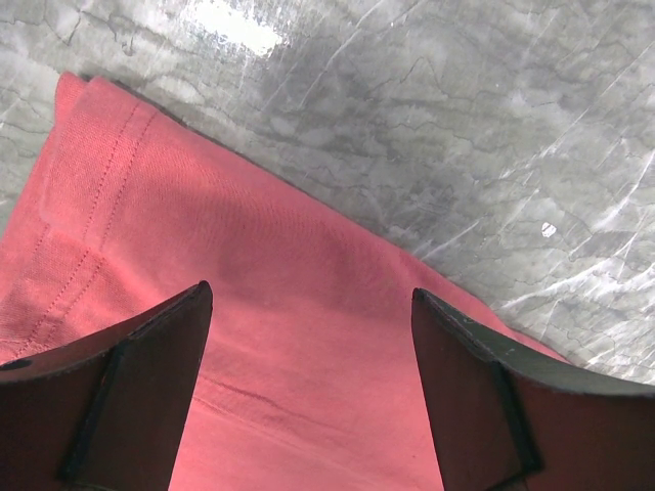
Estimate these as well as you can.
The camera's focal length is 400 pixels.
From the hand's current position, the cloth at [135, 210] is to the left.
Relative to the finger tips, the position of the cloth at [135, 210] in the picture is higher.
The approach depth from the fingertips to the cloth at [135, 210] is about 2 centimeters.
